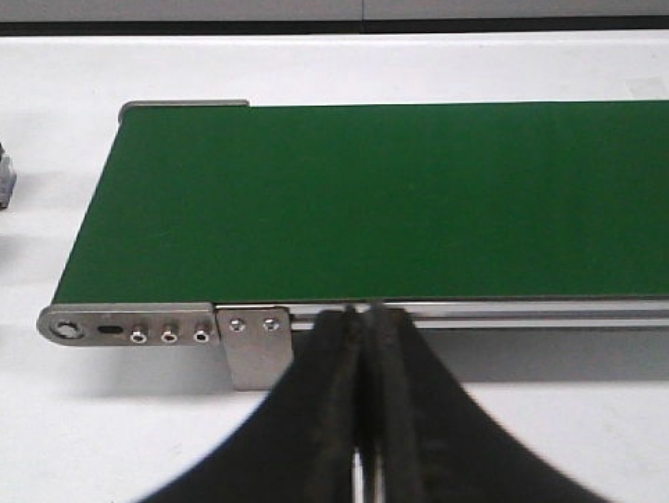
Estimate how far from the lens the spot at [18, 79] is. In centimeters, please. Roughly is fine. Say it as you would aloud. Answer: fifty-six centimetres
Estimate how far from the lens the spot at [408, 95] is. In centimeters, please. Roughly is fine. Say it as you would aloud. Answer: fifty-four centimetres
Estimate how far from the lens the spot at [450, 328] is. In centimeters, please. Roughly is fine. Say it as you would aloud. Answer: thirty-three centimetres
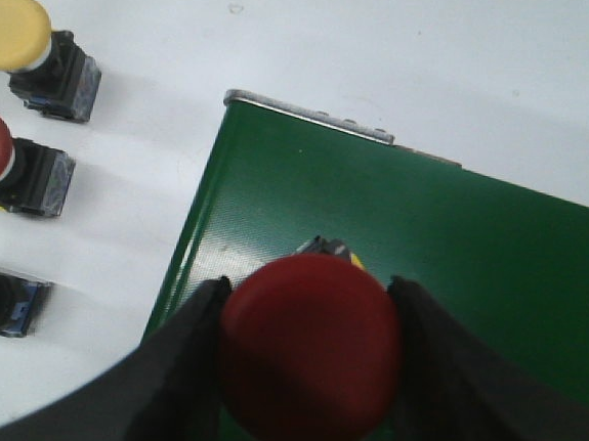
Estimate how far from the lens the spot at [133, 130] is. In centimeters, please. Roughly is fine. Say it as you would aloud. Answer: thirty centimetres
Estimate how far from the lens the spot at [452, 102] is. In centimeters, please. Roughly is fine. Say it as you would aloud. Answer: thirty centimetres
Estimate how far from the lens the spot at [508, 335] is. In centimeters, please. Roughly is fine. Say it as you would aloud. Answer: twenty-one centimetres
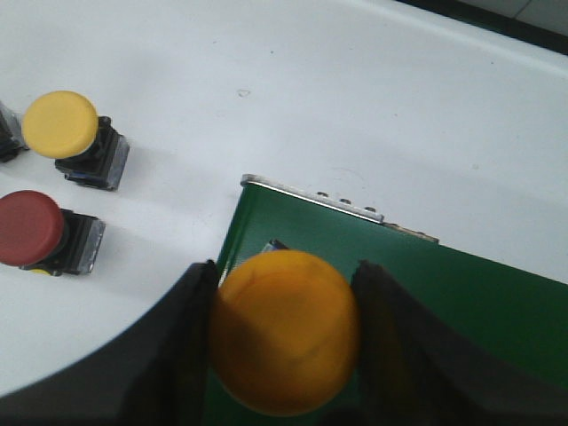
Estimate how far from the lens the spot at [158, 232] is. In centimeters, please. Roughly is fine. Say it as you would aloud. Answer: twenty-nine centimetres
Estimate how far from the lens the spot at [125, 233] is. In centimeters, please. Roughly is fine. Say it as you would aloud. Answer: twenty-nine centimetres
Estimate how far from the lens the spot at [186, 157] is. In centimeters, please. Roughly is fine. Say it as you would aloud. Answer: thirty-one centimetres
